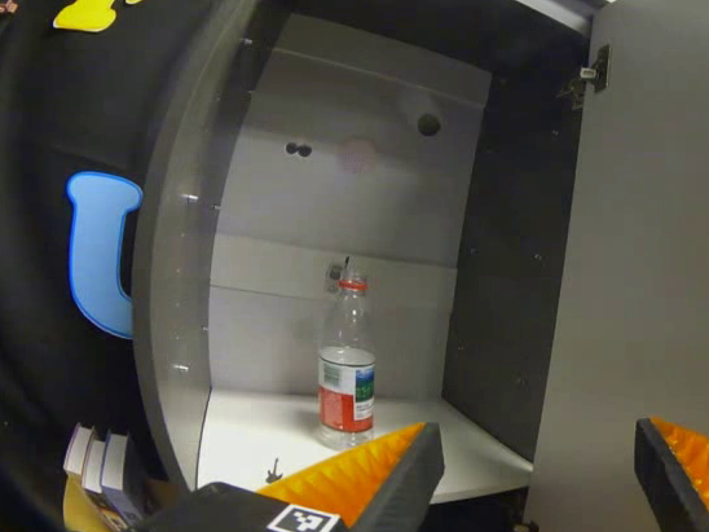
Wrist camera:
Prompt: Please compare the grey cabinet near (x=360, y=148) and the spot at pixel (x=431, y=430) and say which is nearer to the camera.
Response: spot at pixel (x=431, y=430)

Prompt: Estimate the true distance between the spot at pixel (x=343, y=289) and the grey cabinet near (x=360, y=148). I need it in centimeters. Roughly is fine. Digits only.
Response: 27

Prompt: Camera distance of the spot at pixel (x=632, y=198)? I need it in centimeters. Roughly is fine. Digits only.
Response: 27

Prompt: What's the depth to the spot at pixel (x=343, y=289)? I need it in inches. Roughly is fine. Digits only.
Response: 17

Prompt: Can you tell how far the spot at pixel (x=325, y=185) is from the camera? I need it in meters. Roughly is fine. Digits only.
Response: 0.59

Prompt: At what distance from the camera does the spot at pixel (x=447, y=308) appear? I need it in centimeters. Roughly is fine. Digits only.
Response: 63

